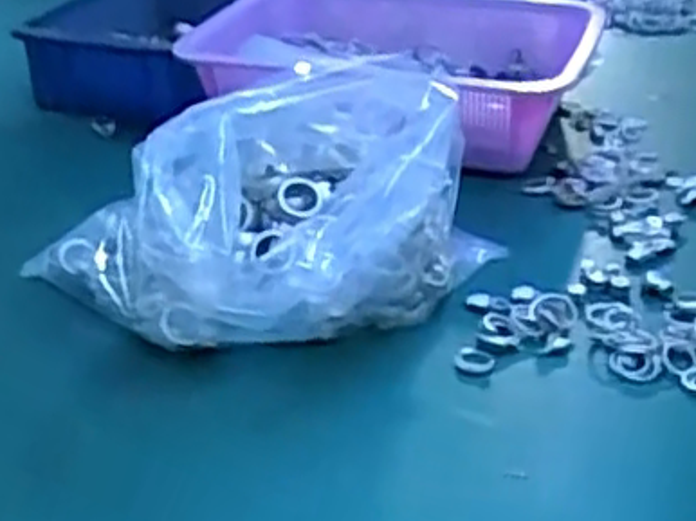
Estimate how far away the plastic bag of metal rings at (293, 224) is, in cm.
64.1
